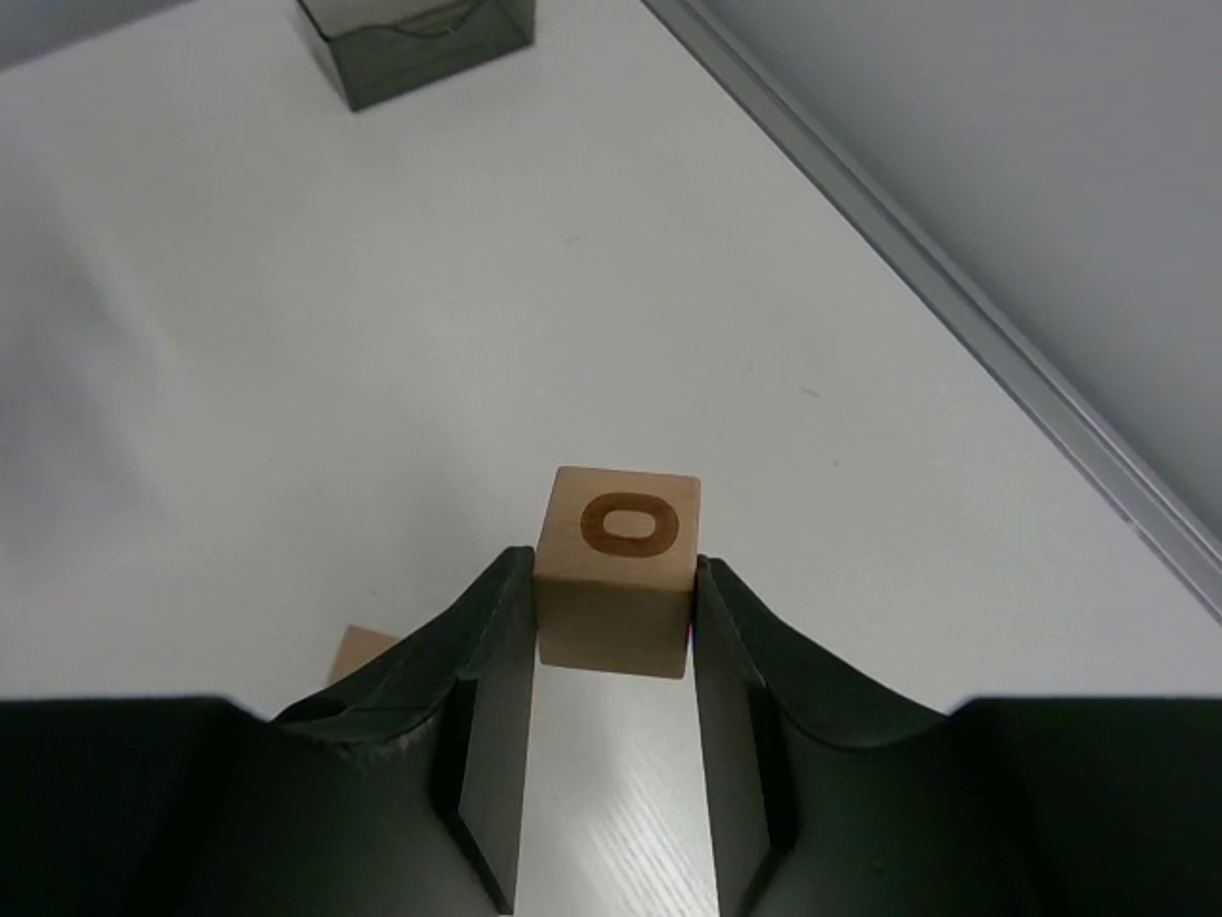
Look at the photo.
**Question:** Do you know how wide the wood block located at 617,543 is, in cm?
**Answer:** 2.9

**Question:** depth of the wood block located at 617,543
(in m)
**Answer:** 0.138

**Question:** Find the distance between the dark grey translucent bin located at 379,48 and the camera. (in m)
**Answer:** 0.502

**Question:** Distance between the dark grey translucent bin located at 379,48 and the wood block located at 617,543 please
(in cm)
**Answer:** 49.7

